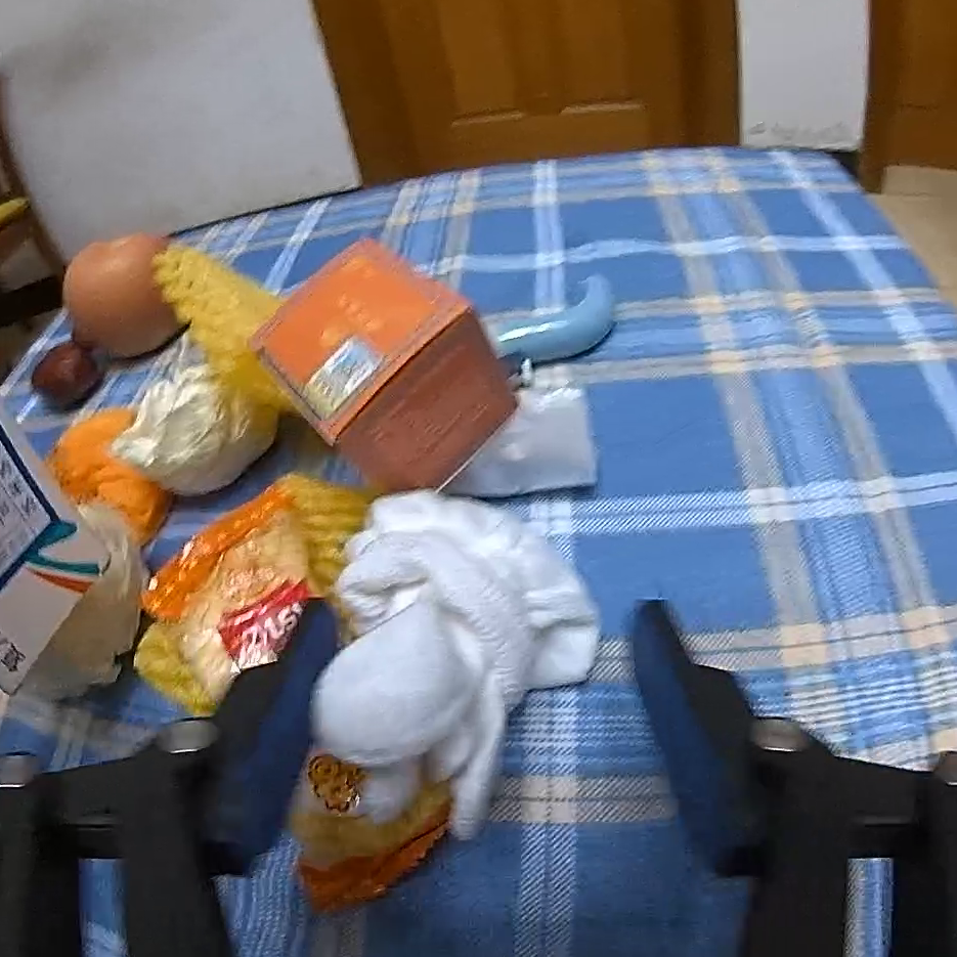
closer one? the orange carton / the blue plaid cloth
the orange carton
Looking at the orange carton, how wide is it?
about 1.7 inches
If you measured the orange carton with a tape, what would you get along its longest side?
about 2.4 inches
